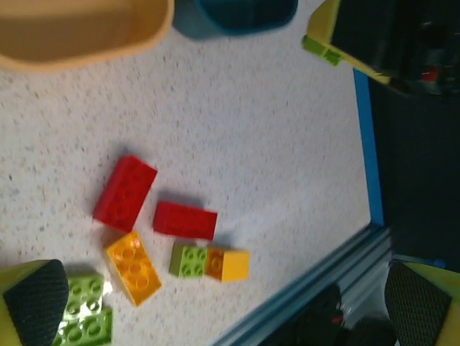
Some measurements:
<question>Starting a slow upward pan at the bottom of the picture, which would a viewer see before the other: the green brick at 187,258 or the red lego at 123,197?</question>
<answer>The green brick</answer>
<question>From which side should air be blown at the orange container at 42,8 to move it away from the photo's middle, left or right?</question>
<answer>Right</answer>
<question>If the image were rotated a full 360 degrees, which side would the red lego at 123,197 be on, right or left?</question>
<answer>Left</answer>
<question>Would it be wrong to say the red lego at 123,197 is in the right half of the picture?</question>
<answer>Yes</answer>
